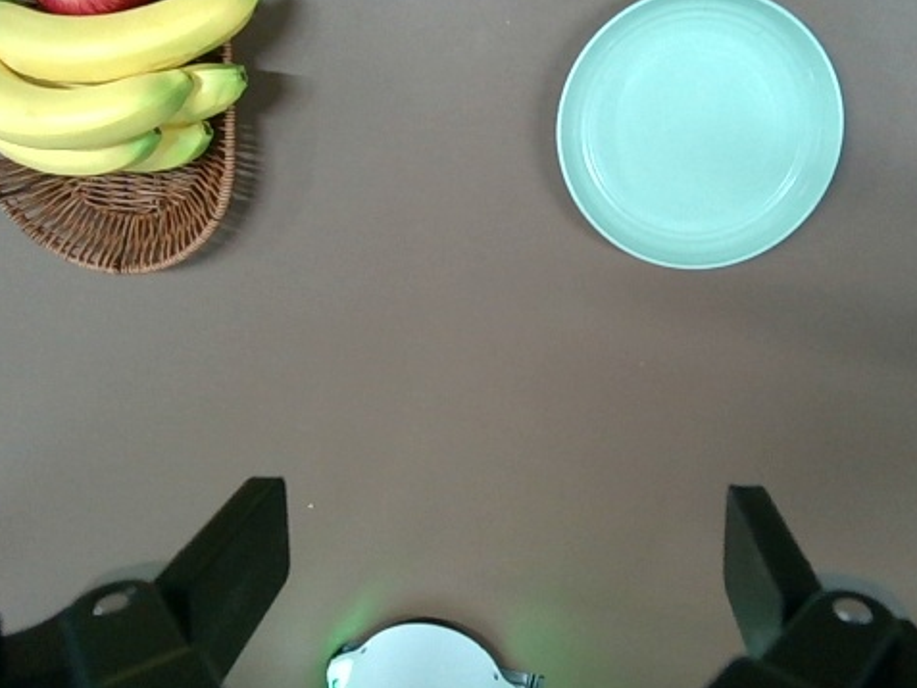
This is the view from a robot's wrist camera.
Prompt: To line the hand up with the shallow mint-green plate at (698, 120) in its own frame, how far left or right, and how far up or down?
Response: right 11.5 centimetres / up 11.9 centimetres

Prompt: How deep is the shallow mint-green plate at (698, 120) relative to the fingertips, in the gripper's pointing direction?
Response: 38.8 centimetres

